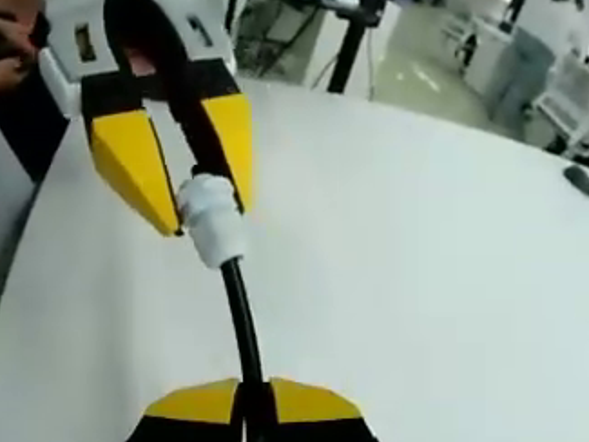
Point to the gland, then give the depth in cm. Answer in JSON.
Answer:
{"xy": [214, 218], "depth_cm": 12.4}

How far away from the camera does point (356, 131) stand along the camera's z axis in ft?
1.634

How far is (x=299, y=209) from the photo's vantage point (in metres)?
0.350

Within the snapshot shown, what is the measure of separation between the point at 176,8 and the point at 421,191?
0.357 m

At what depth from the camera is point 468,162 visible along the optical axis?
550 millimetres

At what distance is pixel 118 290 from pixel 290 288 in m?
0.124

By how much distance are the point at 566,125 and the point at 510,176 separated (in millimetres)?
2547

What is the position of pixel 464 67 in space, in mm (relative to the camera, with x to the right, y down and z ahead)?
(2114, -1776, 4051)

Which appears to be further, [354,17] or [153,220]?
[354,17]

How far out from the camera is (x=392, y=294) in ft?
1.018

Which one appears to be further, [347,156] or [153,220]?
[347,156]

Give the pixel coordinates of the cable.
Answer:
(241, 323)

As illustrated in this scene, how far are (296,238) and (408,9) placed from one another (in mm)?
5486

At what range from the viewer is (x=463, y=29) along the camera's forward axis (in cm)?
413.5

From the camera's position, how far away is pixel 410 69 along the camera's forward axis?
3618 mm

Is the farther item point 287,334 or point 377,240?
point 377,240

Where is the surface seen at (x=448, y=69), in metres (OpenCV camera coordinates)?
(1.944, -1.792, 4.186)

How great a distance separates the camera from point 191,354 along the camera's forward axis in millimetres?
222

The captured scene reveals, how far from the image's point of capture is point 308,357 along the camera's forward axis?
0.247 m
